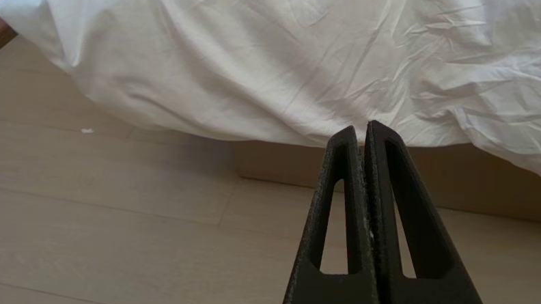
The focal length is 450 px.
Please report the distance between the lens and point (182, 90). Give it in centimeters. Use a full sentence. Along the camera's viewing axis, point (182, 90) is 64.4 centimetres out.
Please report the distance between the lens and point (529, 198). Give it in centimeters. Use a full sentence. Along the camera's viewing axis, point (529, 198) is 80.6 centimetres out.
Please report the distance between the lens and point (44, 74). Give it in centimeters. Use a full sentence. Along the camera's viewing axis, point (44, 74) is 135.9 centimetres out.
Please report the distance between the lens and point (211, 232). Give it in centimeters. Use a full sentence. Along the camera's viewing axis, point (211, 232) is 91.9 centimetres out.
